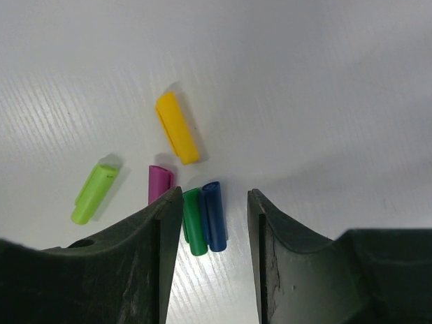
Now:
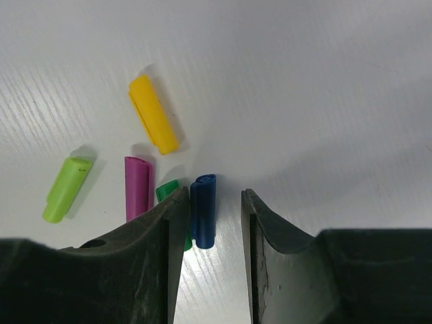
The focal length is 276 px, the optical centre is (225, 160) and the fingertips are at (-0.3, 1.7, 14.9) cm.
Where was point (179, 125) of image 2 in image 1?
[200, 137]
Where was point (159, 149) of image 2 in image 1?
[181, 159]
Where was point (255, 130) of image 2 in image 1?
[269, 143]
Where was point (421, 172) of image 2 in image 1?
[424, 186]
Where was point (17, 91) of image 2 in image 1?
[53, 102]
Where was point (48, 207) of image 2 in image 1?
[76, 209]
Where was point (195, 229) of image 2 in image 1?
[207, 234]
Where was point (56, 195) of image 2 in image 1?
[84, 199]
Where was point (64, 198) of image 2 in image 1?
[91, 202]
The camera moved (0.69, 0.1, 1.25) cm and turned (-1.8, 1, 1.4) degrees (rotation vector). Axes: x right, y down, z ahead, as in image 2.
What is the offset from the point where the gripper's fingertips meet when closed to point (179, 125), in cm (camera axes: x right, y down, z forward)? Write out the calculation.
Same point in image 1: (200, 137)
Lens distortion: small, but the parallax is too slight for a reliable depth
Depth ~ 15.1 cm
Right of the camera = (x - centre x) * depth / focal length = (179 - 225) * 15.1 / 276 = -2.5 cm
Down from the camera = (y - centre y) * depth / focal length = (125 - 160) * 15.1 / 276 = -1.9 cm
From the fingertips = (right, down, depth) - fingertips = (-2.5, -1.9, 15.1) - (-0.3, 1.7, 14.9) = (-2.2, -3.6, 0.2) cm
Between the fingers? no
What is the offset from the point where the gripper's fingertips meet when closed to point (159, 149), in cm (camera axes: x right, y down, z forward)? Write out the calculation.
Same point in image 1: (181, 159)
Lens distortion: small
Without the rotation = (181, 159) rotated by (1.8, -1, -1.4) degrees = (176, 151)
Disparity in x = 176 - 159 = 17 px
Pixels from centre = 176 - 225 = -49 px
Depth = (focal length * move right - pixels from centre * move ahead) / disparity = (276 * 0.69 - (-49) * 1.25) / 17 = (190.44 - (-61.25)) / 17 = 251.69 / 17 = 14.8 cm
Right of the camera = (x - centre x) * depth / focal length = (159 - 225) * 14.8 / 276 = -3.5 cm
Down from the camera = (y - centre y) * depth / focal length = (149 - 160) * 14.8 / 276 = -0.6 cm
From the fingertips = (right, down, depth) - fingertips = (-3.5, -0.6, 14.8) - (-0.3, 1.7, 14.9) = (-3.2, -2.3, -0.1) cm
Between the fingers? no
